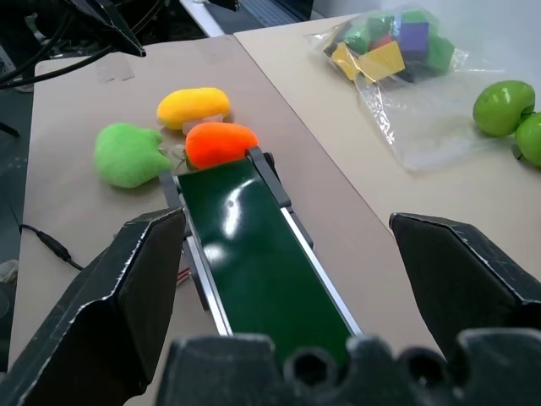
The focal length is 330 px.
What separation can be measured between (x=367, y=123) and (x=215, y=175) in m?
0.28

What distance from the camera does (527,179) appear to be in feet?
1.44

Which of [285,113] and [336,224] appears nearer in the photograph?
[336,224]

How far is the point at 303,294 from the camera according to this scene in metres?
0.25

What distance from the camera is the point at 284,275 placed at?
0.26 metres

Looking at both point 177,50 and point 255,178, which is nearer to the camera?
point 255,178

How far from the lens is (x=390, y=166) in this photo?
17.75 inches

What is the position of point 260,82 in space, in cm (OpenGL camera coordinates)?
(-1.2, 20.7, -58.7)

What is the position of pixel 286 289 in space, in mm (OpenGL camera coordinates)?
(14, -67, -255)

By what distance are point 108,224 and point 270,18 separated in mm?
958

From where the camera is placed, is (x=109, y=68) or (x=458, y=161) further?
(x=109, y=68)

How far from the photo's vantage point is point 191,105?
46.5 cm

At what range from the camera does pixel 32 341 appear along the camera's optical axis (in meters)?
0.05

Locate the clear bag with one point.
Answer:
[398, 60]

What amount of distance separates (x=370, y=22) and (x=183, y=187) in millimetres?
478

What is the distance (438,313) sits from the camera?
0.08 metres

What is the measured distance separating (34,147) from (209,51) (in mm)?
364

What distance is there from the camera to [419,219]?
0.09 metres
